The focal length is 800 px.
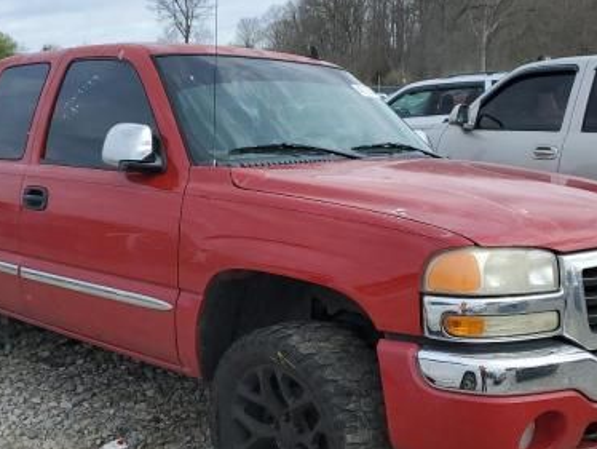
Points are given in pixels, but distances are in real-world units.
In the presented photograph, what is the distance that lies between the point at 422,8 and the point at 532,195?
79.7 meters

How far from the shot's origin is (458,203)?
2.65 meters

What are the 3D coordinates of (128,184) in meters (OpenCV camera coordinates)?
(-0.71, -0.17, 3.34)

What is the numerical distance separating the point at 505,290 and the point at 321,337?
644 millimetres

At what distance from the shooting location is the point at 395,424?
245cm

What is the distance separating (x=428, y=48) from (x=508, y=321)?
7095 cm

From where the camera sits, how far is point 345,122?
3.84 meters

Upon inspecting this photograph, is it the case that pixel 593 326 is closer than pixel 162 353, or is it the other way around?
pixel 593 326

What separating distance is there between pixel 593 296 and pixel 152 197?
1.70 m

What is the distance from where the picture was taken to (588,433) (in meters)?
2.60

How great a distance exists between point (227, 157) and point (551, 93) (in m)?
4.07

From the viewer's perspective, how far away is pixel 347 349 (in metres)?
2.66

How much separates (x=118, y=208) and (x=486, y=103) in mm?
4308

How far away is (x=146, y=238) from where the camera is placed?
3.23 metres

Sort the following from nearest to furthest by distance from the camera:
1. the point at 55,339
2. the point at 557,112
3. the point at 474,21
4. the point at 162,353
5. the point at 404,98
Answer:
the point at 162,353, the point at 55,339, the point at 557,112, the point at 404,98, the point at 474,21

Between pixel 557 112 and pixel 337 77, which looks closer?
pixel 337 77

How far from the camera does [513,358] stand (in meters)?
2.36

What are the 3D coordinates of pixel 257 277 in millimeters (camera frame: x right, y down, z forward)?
(-155, 201, 3017)

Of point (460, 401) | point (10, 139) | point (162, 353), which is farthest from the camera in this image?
point (10, 139)

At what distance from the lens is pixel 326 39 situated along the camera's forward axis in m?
59.2

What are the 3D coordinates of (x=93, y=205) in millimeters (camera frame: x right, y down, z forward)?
(-897, -83, 3466)

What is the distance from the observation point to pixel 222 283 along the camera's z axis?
3.06m
